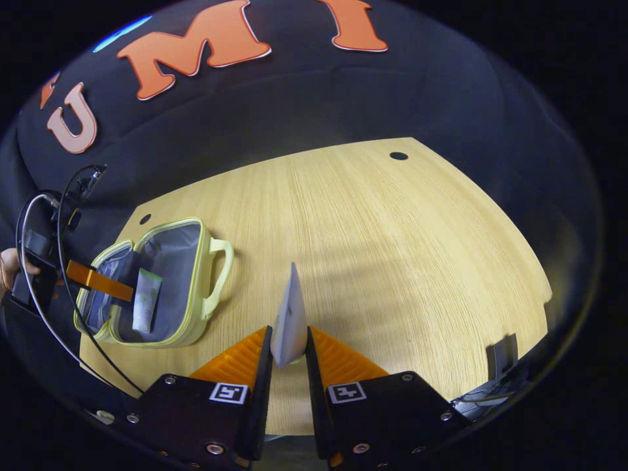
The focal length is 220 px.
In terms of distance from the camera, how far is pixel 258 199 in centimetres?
49.7

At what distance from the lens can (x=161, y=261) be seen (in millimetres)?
384

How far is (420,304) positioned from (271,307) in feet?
0.759

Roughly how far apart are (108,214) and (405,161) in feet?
3.471

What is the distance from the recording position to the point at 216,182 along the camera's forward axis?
1.939 feet

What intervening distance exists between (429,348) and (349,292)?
162mm

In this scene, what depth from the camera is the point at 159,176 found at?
1.745 feet

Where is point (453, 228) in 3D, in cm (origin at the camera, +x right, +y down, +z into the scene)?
(28.5, -1.8, 35.7)

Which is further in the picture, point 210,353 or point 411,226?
point 411,226

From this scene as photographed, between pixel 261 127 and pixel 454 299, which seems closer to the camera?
pixel 454 299

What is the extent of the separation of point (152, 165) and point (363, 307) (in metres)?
0.716

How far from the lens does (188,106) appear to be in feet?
1.214

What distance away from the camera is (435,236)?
1.157 feet

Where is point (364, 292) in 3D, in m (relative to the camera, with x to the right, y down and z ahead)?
(0.078, 0.098, 0.304)

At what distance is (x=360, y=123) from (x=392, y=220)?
14.60 inches

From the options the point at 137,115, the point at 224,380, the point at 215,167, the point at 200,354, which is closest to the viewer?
the point at 224,380

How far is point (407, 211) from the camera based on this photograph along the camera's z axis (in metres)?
0.404

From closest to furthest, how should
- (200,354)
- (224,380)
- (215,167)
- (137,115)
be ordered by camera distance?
(224,380), (200,354), (137,115), (215,167)

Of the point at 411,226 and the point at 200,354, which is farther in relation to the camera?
the point at 411,226

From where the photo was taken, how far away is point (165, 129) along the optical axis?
40.1 centimetres

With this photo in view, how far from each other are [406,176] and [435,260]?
26.5 cm

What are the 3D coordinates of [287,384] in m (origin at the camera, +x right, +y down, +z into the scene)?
(-0.026, 0.225, 0.211)

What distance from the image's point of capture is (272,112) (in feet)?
1.516
